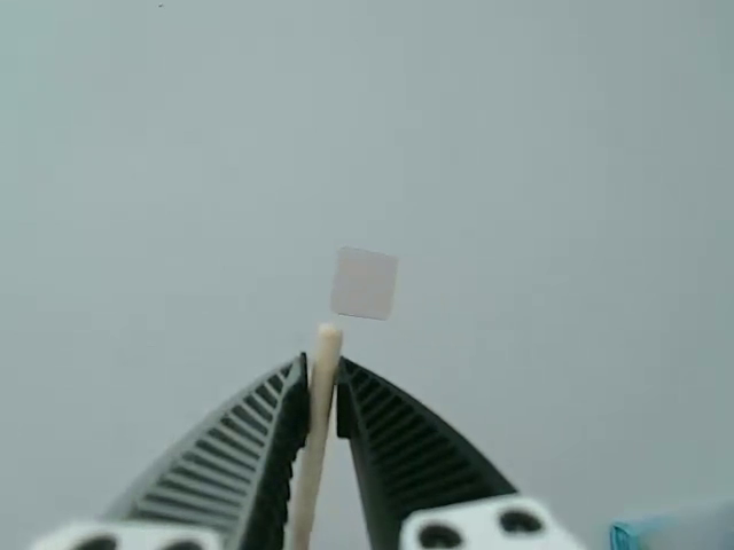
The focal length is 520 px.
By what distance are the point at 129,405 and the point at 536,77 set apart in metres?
0.452

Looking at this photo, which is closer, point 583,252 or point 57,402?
point 57,402

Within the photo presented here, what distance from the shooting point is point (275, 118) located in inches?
16.67

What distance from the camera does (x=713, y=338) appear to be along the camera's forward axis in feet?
1.835

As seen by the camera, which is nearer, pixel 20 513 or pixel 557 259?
pixel 20 513

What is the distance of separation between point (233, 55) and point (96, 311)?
224 mm

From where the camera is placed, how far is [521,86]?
18.92 inches

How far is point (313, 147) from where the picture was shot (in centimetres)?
43.3

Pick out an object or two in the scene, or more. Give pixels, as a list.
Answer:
- single chopstick (325, 395)

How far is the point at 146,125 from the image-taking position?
0.395 metres

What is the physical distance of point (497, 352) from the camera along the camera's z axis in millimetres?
490

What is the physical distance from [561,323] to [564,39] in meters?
0.269

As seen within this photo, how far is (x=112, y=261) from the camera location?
0.392m

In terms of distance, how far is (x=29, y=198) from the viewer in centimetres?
37.3

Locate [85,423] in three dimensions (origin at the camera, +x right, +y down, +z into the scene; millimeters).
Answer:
(-211, 109, 392)

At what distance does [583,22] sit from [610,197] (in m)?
0.168

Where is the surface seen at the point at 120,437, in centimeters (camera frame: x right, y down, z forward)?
(-18.8, 12.2, 40.0)

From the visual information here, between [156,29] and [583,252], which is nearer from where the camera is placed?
[156,29]
